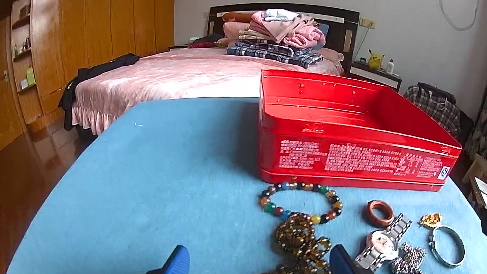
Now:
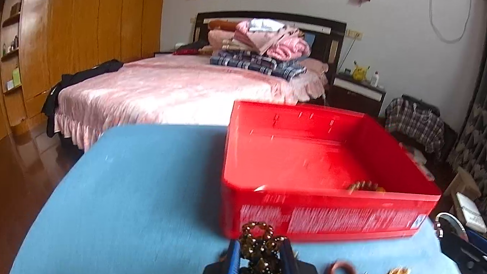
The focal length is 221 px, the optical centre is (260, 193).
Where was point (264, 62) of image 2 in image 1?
[281, 50]
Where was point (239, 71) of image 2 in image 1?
[257, 59]
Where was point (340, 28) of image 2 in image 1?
[353, 17]
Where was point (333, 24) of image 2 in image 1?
[346, 14]
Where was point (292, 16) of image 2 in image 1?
[304, 7]
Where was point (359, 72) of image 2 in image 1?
[375, 60]
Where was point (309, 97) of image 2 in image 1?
hidden
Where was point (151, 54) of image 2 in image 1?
[166, 49]
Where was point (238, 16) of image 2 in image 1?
[251, 8]
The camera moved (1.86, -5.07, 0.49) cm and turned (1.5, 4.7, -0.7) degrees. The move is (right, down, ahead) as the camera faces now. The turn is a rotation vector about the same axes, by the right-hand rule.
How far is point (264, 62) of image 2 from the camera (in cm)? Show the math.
Same point in image 1: (281, 50)
Lens distortion: too large to triangulate
Estimated depth ≈ 116.7 cm
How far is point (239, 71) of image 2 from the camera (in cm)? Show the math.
Same point in image 1: (257, 59)
Lens distortion: too large to triangulate
Estimated depth ≈ 116.2 cm
